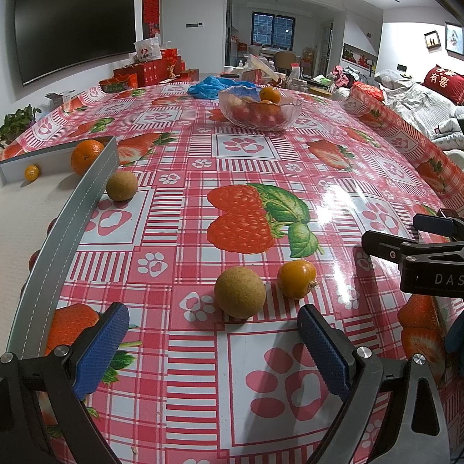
[request] I'm curious how wide the tan round fruit near (239, 292) is.
[reply] 2.5 cm
[request] Depth estimate for the small orange fruit near (297, 274), please.
[reply] 11.3 cm
[request] depth from camera for the tan round fruit near (239, 292)
[reply] 10.4 cm
